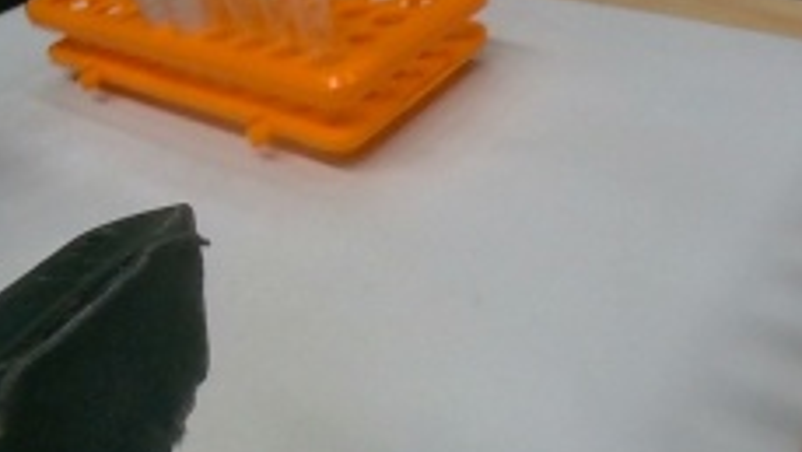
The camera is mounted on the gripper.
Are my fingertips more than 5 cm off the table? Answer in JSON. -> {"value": true}
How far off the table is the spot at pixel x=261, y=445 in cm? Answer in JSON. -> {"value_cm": 0.0}
